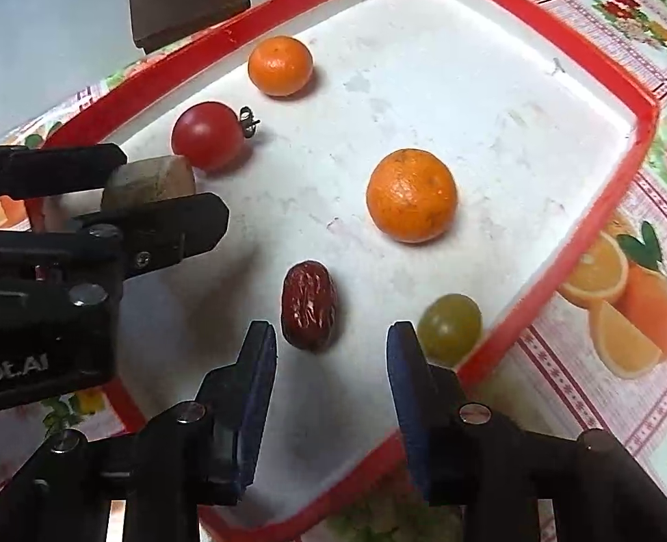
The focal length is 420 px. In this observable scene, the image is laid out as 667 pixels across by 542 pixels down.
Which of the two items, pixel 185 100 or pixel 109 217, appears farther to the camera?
pixel 185 100

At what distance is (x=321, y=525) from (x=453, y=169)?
0.535 feet

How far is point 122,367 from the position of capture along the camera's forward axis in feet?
0.512

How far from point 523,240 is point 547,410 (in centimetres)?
7.5

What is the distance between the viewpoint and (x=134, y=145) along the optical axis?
201 mm

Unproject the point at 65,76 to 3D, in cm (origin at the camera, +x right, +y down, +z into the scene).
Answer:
(-118.5, -82.0, 142.6)

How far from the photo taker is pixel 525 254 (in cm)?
17.2

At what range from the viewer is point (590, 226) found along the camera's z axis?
0.154 metres

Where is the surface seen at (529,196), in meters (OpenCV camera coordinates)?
(0.093, -0.033, 0.183)

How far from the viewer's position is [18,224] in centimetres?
18.5

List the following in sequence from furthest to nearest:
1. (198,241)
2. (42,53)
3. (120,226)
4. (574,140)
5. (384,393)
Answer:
(42,53) > (574,140) > (384,393) > (198,241) > (120,226)

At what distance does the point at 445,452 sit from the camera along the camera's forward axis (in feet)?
0.250

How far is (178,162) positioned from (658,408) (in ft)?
0.763

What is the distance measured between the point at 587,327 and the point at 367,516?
12.0cm

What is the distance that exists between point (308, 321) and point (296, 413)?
0.116ft

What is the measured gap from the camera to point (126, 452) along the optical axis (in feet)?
0.243

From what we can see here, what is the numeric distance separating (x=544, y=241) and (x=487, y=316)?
4.8cm

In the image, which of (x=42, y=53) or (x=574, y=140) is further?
(x=42, y=53)

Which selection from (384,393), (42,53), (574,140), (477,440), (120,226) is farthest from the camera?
(42,53)

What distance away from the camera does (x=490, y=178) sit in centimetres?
18.6

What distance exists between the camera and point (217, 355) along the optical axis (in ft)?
0.517

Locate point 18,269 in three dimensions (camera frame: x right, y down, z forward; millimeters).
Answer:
(-68, 2, 72)

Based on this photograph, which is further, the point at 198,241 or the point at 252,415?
the point at 198,241
